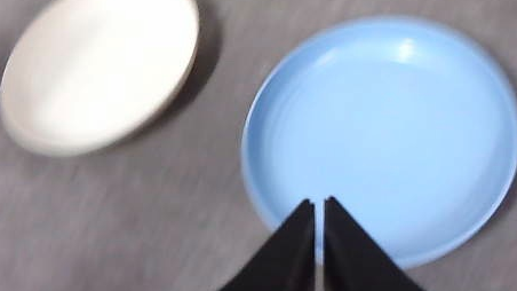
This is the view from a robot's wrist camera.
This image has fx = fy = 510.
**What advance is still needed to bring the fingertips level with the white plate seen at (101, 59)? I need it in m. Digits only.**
0.375

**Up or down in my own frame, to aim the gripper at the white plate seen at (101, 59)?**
down

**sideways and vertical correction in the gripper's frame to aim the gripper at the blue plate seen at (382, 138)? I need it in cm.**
right by 5.0 and down by 10.3

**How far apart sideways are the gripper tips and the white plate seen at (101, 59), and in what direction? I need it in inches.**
left by 8.2

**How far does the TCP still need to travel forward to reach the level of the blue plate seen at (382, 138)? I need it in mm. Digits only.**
248

